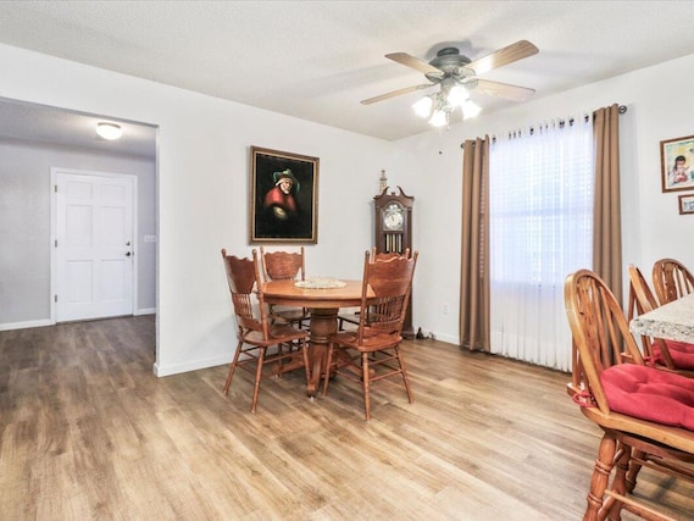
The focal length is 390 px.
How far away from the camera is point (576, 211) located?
10.2 feet

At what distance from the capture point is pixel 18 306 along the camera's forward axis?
475 cm

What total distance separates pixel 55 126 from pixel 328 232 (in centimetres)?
310

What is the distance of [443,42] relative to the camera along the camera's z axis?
2.38 m

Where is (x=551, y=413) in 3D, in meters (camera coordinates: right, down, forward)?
(1.29, 0.96, 2.42)

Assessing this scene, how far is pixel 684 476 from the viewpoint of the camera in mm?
1418

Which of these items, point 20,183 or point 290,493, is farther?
point 20,183

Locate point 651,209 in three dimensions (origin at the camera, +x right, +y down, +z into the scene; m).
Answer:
(2.20, -0.37, 2.76)

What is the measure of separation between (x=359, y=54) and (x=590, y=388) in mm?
2350

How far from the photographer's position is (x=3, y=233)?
4.64 metres

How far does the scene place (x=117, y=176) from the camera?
17.8 feet

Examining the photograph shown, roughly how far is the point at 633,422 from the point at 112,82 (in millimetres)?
3578

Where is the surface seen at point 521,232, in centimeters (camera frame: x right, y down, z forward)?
(157, -25, 345)

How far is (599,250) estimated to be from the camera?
294cm

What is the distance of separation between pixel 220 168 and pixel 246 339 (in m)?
1.63

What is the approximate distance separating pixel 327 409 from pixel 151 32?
2563 mm

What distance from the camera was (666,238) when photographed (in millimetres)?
2690

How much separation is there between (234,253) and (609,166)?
313 cm

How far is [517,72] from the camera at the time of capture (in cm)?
282

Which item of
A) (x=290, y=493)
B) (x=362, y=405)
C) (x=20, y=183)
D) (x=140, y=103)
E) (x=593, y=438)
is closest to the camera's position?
(x=290, y=493)

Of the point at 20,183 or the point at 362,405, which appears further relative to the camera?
the point at 20,183

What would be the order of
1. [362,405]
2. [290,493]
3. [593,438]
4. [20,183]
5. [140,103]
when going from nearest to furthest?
[290,493] < [593,438] < [362,405] < [140,103] < [20,183]

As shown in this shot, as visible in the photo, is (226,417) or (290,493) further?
(226,417)
